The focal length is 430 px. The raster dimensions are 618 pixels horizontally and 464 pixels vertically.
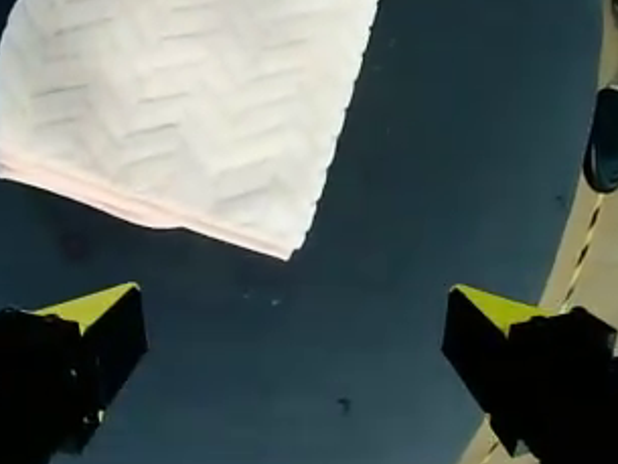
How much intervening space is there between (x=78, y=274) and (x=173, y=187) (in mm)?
96

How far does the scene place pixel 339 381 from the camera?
0.319 metres

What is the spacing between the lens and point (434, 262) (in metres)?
0.317

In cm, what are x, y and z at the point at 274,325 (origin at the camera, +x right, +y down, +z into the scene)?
(-2.3, 6.3, 28.4)

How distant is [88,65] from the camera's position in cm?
16.6

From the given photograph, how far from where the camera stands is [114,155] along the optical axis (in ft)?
0.590

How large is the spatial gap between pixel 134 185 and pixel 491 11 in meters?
0.282

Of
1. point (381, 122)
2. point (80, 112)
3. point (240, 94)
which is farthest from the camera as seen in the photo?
point (381, 122)

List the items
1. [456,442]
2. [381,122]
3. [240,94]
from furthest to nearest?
[456,442] → [381,122] → [240,94]

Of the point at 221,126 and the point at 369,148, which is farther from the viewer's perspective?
the point at 369,148

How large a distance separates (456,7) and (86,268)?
30.6 centimetres

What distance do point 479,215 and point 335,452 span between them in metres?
0.236

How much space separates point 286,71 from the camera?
0.660ft

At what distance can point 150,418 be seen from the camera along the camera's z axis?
27.4 cm

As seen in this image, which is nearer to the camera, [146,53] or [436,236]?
[146,53]

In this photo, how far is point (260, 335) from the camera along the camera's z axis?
0.283 meters

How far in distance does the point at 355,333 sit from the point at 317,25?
0.213m

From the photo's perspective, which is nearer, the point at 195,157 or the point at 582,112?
the point at 195,157

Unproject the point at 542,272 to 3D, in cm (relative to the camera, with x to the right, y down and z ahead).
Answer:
(22.7, 4.9, 37.5)

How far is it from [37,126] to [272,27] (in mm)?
125

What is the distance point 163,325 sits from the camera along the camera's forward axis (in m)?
0.257

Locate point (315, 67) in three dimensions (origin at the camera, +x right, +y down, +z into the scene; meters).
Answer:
(0.003, -0.084, 0.207)

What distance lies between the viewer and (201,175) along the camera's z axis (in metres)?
0.197
